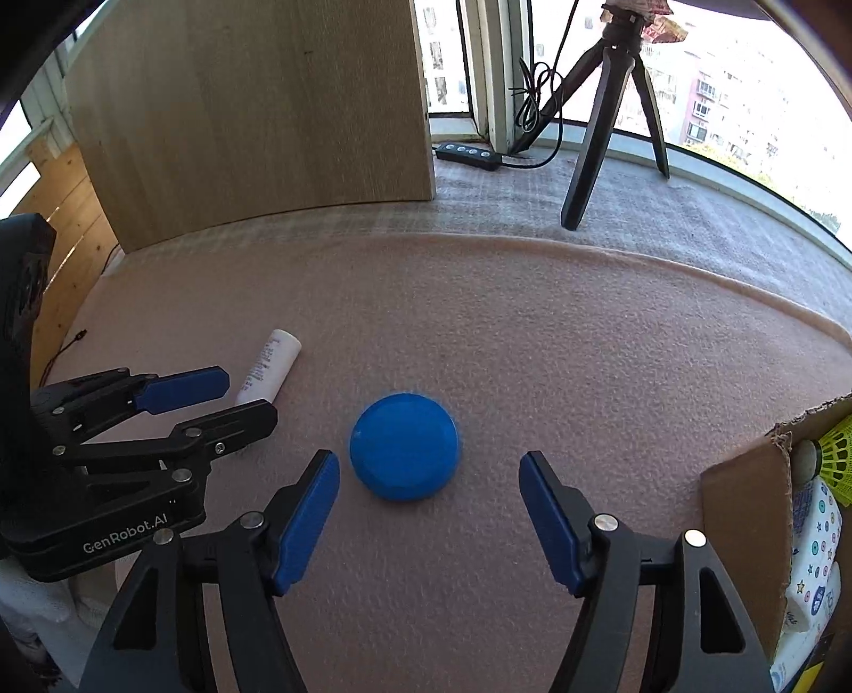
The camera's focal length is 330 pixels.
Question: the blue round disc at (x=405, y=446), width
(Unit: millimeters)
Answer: Maybe 51 mm.

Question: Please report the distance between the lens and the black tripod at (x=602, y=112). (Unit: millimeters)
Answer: Looks like 156 mm.

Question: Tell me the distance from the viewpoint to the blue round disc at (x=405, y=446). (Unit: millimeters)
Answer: It's about 143 mm away.

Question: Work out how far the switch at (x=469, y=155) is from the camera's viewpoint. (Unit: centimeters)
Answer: Looks like 27.1 cm.

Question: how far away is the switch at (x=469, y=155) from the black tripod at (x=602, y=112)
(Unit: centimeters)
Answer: Roughly 14.5 cm in a straight line.

